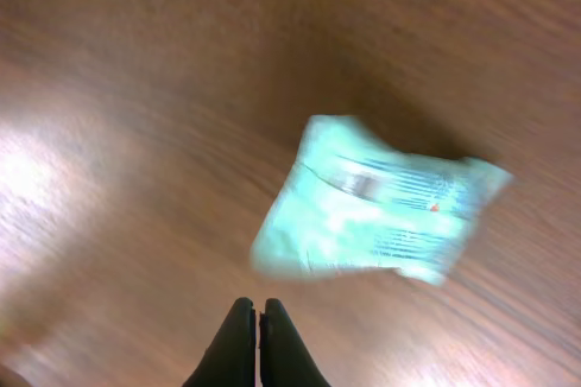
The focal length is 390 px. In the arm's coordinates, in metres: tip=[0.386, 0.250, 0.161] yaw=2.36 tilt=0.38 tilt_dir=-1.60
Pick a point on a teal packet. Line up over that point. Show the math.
Teal packet: at (376, 209)
Going straight down, the gripper lands at: (323, 193)
Offset right in the picture ≈ 0.034 m
Offset up in the picture ≈ -0.007 m
Picture right, in the arm's axes = (cos(yaw), sin(yaw)) = (cos(2.36), sin(2.36)) = (-0.710, 0.704)
Picture up, in the arm's axes = (-sin(yaw), cos(yaw)) = (-0.704, -0.710)
Move = offset right · picture right + offset up · picture up = 0.034 · (-0.710, 0.704) + (-0.007) · (-0.704, -0.710) = (-0.019, 0.029) m
New position = tip + move = (0.386, 0.250) + (-0.019, 0.029) = (0.367, 0.279) m
Distance to move = √((-0.019)² + 0.029²) = 0.035 m
Lined up before moving (within 0.02 m)? 0.035 ≥ 0.02, so no
